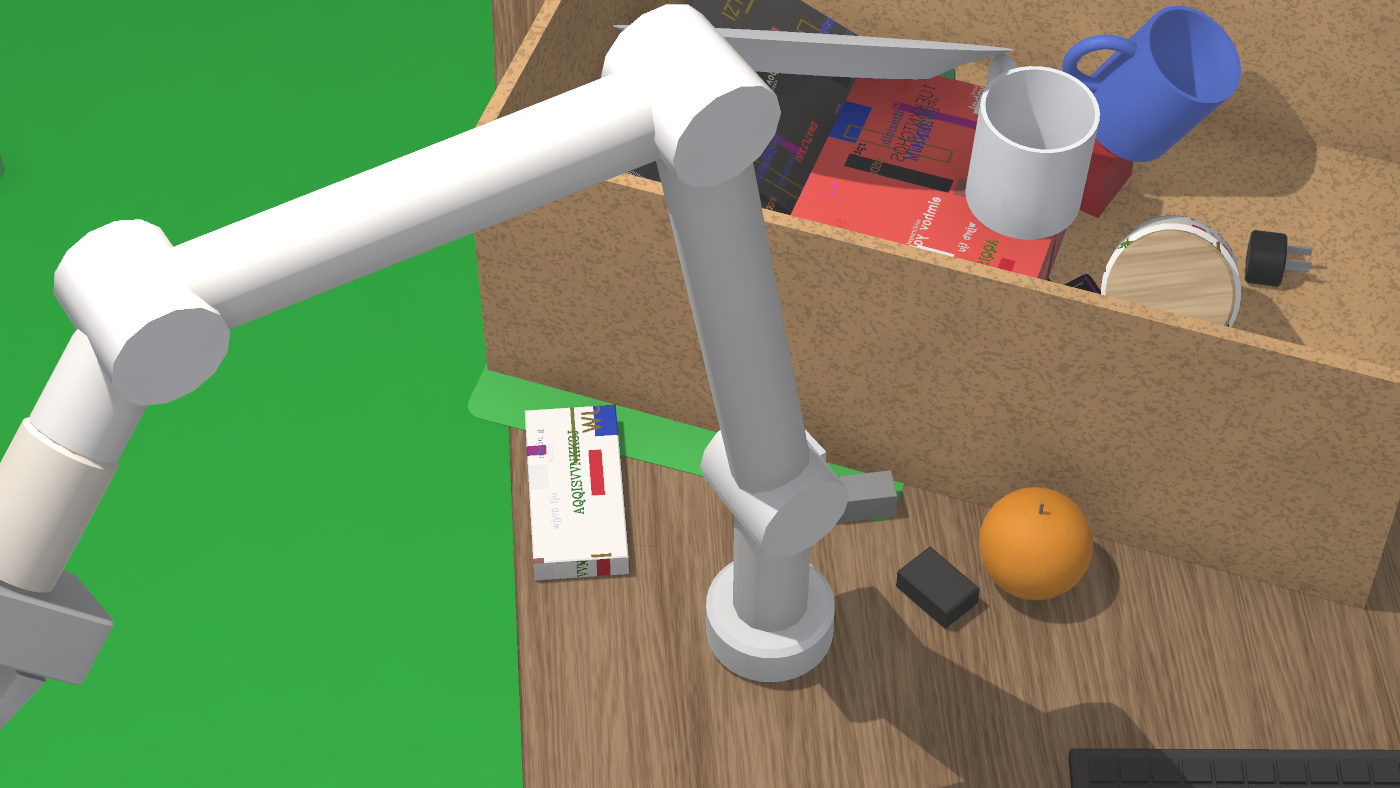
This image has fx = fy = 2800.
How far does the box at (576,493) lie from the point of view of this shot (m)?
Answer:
1.82 m
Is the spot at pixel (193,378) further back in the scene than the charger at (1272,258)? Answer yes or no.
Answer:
no
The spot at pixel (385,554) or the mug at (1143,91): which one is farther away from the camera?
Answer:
the spot at pixel (385,554)
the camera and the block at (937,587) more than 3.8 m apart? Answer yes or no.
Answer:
no
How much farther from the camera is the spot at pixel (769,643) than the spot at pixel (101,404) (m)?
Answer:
0.40 m
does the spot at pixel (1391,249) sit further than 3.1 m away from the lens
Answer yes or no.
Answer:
no
